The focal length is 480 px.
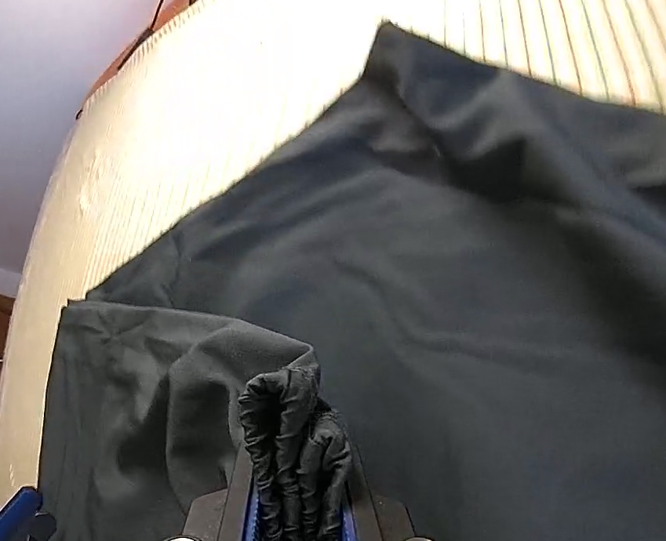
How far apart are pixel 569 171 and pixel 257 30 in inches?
9.32

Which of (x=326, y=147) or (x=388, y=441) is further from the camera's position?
(x=326, y=147)

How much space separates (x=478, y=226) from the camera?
0.15 metres

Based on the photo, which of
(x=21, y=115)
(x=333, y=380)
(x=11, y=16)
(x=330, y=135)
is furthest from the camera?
(x=21, y=115)

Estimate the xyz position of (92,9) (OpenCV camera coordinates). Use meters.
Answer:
(-0.310, -0.373, 0.537)

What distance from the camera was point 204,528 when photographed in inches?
3.11

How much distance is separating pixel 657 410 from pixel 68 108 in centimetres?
90.8

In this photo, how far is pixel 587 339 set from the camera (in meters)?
0.12

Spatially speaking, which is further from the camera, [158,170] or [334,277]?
[158,170]

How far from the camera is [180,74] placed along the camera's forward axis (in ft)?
1.13

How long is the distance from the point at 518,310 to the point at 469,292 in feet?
0.06

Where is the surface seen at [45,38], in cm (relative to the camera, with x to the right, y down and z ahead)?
(-40.8, -36.7, 57.2)

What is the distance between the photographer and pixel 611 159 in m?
0.13

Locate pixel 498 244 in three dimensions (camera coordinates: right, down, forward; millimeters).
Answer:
(52, -9, 147)

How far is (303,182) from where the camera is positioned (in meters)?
0.21

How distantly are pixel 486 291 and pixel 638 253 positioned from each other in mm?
49

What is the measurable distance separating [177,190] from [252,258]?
101mm

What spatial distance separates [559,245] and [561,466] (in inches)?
2.45

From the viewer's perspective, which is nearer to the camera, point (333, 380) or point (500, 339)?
point (500, 339)

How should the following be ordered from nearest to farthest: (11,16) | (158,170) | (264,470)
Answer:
(264,470) → (158,170) → (11,16)

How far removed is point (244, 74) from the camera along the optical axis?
279mm

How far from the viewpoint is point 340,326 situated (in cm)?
17.2

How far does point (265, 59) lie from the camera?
0.889 ft
